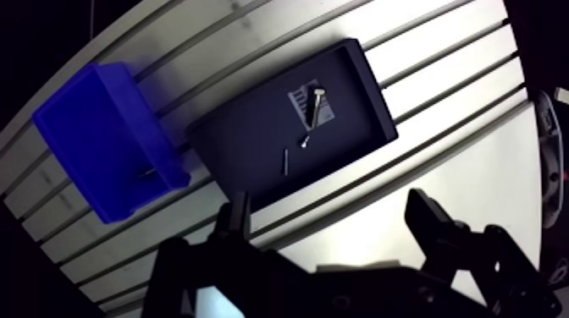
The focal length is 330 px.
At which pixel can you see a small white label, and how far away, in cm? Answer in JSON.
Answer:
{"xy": [302, 95], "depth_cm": 35.6}

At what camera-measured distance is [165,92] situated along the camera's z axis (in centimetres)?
35.3

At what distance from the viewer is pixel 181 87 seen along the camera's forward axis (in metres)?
0.352

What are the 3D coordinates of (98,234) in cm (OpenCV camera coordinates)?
(-25.6, 10.7, 42.2)

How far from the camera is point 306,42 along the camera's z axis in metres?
0.339

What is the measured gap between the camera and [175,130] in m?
0.372

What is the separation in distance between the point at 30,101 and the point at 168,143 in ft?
0.695

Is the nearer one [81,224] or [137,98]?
[137,98]

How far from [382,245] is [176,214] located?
0.949ft

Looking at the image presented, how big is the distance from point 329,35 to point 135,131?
22.9 centimetres

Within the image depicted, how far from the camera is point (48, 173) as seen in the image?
1.252ft

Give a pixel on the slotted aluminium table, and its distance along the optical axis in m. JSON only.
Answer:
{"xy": [457, 101], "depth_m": 0.372}

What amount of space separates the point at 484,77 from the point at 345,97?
0.207m

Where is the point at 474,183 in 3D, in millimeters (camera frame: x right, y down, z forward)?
(295, 31, 407)

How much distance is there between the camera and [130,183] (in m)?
0.386

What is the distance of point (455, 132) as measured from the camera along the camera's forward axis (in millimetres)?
389

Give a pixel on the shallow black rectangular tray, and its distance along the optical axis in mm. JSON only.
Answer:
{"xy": [240, 161], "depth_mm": 383}

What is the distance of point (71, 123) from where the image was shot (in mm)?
329

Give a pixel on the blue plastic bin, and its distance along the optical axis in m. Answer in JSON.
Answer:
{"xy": [106, 139], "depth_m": 0.367}

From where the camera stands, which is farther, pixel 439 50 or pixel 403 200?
pixel 403 200

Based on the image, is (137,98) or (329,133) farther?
(329,133)
